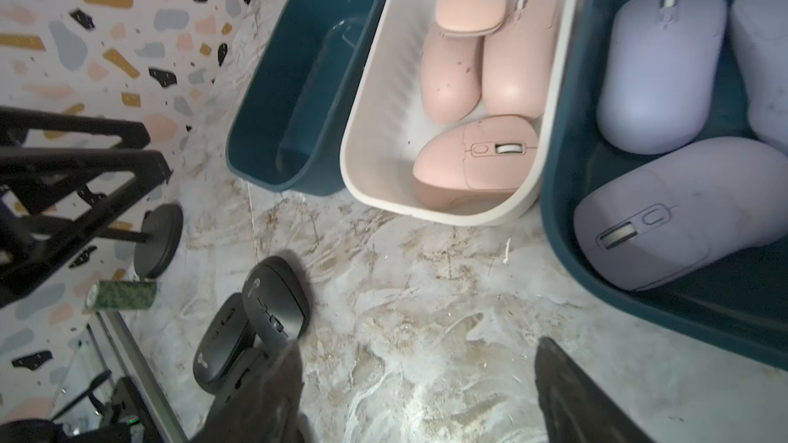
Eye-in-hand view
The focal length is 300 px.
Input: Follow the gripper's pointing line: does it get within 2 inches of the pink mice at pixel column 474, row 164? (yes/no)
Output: yes
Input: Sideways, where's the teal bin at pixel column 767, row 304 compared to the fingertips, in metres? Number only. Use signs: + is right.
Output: 0.178
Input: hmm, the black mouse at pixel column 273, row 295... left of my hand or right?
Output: left
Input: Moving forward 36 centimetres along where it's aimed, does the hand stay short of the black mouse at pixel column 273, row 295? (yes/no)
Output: no
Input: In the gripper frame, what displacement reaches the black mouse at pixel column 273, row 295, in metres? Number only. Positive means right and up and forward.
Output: [-0.148, -0.137, 0.157]
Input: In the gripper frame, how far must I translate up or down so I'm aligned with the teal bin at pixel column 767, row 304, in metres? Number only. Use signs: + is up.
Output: -0.031
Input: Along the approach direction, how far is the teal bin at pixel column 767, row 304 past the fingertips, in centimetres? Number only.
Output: 5.0
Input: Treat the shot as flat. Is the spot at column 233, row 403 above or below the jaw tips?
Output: below
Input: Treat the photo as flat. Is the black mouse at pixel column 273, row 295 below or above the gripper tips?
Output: above
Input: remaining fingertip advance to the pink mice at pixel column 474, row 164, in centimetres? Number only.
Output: 13.9
